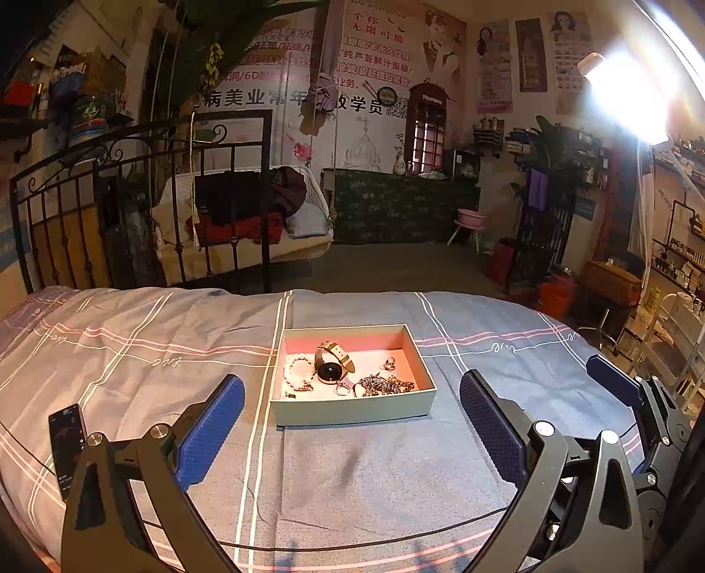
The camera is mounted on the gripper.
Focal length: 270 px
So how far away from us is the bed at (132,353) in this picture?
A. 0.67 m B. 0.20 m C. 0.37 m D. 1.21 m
C. 0.37 m
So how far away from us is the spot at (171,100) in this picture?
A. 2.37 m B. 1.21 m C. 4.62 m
B. 1.21 m
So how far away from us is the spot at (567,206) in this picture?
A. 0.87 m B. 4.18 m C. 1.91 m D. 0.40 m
C. 1.91 m
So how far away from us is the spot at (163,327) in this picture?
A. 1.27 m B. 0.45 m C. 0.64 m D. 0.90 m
B. 0.45 m
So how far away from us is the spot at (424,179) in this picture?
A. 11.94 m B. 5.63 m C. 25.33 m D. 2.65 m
D. 2.65 m
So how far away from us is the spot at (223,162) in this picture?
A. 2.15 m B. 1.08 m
A. 2.15 m
